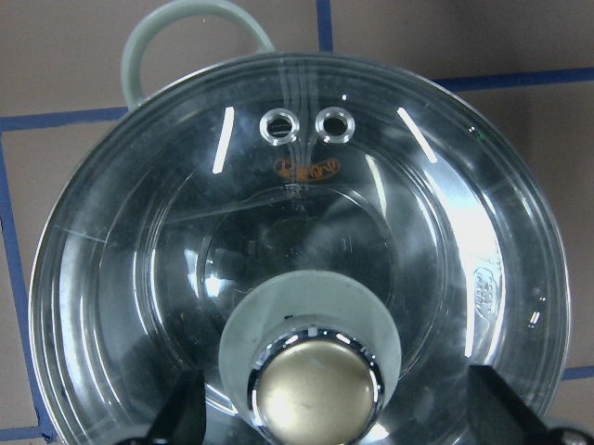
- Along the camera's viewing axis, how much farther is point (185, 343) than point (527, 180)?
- 73 millimetres
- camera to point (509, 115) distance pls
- 313 millimetres
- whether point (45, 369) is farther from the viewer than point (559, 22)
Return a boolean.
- False
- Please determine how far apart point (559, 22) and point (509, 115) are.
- 73 millimetres
